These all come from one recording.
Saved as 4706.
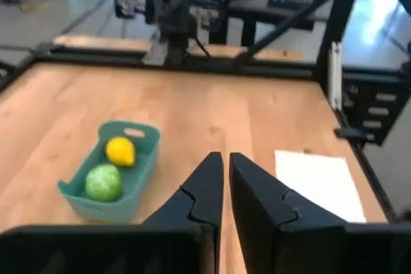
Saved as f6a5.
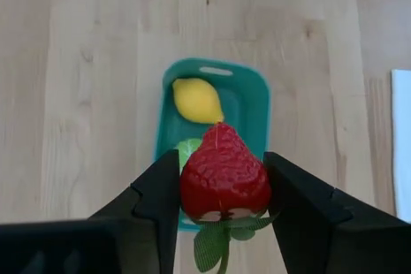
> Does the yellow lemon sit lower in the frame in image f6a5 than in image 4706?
no
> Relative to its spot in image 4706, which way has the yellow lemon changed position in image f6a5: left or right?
right
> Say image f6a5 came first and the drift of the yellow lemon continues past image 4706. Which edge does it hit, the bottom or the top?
the bottom
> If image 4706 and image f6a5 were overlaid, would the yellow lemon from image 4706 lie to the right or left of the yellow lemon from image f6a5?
left
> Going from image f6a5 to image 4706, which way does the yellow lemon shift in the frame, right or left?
left
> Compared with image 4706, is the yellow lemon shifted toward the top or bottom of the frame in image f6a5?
top
